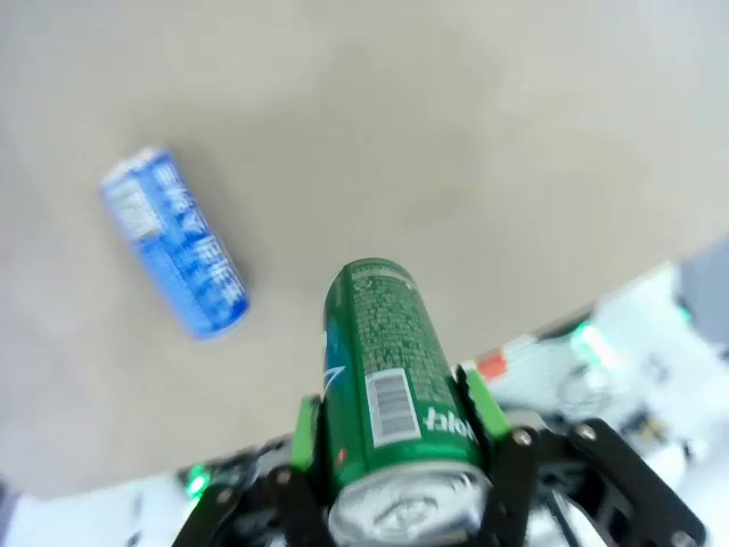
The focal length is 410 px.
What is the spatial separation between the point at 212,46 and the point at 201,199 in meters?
0.108

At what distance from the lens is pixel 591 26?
235 millimetres

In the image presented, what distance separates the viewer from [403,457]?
0.323 feet

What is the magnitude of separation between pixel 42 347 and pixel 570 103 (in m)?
0.524

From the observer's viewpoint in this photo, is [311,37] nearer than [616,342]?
Yes

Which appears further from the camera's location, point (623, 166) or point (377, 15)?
point (623, 166)

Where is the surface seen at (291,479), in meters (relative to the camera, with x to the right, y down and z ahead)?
(-0.020, 0.053, 0.101)

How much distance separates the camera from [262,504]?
9.9 centimetres

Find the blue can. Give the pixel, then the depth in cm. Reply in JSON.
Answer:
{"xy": [177, 242], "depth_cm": 24.0}

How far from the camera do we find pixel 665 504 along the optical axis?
0.070 m

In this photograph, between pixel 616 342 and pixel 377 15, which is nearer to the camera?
pixel 377 15

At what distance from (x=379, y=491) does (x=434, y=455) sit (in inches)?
0.67

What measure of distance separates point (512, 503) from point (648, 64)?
34.8cm

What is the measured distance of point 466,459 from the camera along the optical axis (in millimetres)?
100

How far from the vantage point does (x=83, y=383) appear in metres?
0.352

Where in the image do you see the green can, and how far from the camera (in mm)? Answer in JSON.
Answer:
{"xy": [382, 377], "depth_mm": 127}

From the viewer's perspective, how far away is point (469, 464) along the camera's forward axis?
0.326 ft

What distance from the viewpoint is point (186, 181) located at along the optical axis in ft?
0.873

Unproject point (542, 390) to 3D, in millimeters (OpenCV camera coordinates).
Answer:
(297, 185, 636)
